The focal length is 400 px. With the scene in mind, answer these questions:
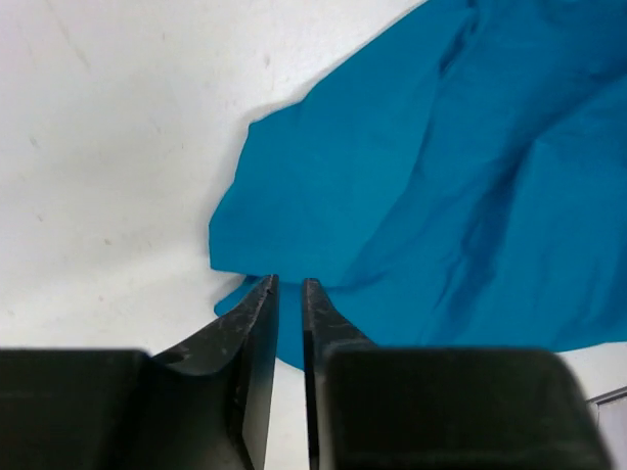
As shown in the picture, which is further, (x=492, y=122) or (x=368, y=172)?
(x=492, y=122)

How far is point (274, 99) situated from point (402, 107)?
88 millimetres

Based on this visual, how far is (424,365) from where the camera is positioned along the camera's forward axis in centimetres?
3.4

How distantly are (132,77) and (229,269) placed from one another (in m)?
0.144

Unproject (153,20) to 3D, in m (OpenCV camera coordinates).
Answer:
(-0.105, -0.141, 0.261)

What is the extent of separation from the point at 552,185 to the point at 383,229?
128 mm

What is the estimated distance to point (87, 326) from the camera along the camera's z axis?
293 mm

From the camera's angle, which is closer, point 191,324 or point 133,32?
point 133,32

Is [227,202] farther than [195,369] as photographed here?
Yes

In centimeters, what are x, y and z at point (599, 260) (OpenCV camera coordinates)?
(22.3, 2.0, 31.4)

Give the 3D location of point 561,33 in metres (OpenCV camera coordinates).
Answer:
(0.178, -0.145, 0.292)

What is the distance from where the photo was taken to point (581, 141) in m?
0.297

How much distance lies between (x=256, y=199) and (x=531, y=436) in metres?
0.242

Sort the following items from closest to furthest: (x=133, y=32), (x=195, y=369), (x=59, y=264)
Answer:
(x=195, y=369) < (x=133, y=32) < (x=59, y=264)

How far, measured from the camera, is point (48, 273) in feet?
0.926

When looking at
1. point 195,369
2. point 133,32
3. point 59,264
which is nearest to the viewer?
point 195,369

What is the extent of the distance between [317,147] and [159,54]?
0.404 ft

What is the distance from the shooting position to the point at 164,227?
0.286 meters

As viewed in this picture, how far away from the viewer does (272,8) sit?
0.269 metres

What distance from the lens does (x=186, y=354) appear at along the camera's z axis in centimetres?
7.7

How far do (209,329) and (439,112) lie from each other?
256mm

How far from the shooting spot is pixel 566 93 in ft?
0.996

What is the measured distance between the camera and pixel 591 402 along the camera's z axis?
14.13 inches
